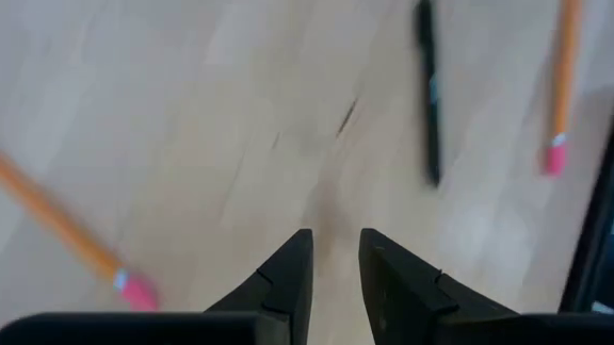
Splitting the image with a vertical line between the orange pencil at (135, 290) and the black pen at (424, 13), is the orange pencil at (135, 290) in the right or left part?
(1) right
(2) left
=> (2) left
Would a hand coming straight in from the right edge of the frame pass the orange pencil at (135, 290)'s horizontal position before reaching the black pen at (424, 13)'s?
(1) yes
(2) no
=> (2) no
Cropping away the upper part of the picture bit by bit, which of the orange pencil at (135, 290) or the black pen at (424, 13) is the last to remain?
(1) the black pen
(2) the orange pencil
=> (2) the orange pencil
